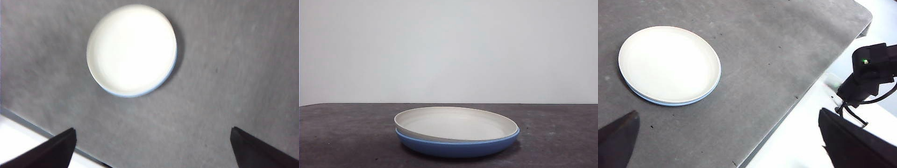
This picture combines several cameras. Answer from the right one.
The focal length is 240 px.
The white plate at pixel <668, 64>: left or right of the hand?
Left.

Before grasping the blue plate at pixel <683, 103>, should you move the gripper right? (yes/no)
No.

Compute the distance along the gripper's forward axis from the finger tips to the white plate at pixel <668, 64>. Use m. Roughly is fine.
0.39 m.

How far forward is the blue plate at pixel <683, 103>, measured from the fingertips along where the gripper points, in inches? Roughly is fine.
12 in.

